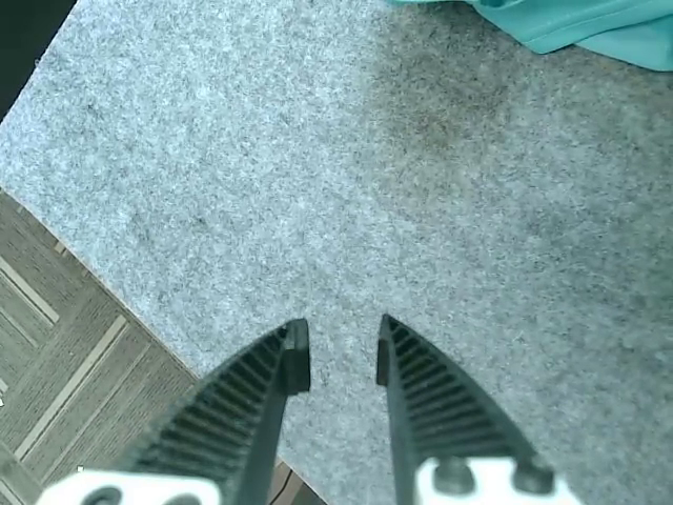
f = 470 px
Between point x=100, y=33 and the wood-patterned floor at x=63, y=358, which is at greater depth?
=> the wood-patterned floor at x=63, y=358
